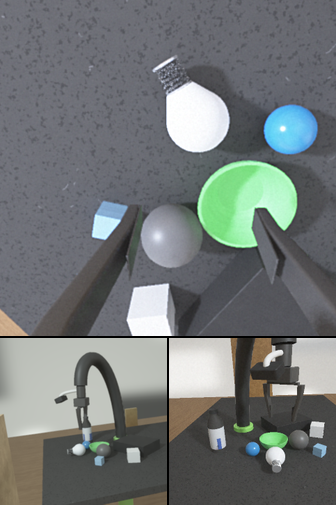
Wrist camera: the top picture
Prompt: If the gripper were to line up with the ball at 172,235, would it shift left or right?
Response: Left.

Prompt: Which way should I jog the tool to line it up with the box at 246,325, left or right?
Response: Right.

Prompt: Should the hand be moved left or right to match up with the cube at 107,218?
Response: Left.

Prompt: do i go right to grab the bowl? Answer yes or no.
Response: Yes.

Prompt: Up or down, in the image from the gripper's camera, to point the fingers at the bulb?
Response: Up.

